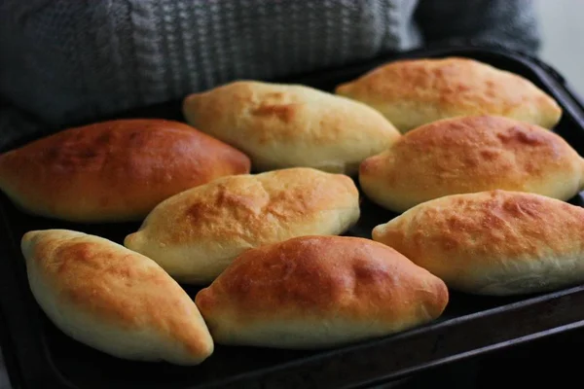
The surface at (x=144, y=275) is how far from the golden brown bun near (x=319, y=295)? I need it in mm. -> 86 millimetres
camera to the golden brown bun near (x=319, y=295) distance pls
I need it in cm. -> 56.5 centimetres
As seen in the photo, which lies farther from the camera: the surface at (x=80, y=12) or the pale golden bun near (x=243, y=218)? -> the surface at (x=80, y=12)
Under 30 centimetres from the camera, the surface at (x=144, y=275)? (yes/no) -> no
